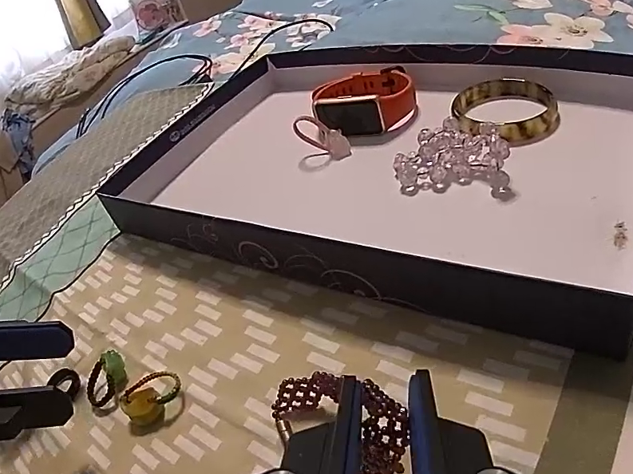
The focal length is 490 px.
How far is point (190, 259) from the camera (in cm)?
24.8
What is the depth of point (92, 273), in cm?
26.4
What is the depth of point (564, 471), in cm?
13.0
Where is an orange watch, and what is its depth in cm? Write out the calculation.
Pixel: (371, 100)
Edges: (313, 114), (414, 95)
Span in the image = √((414 − 313)² + (114 − 95)²) = 103 px
True span ≈ 6.2 cm
Distance from the camera = focal length × true span ÷ span in the image = 490 × 6.2 ÷ 103 = 29.5 cm
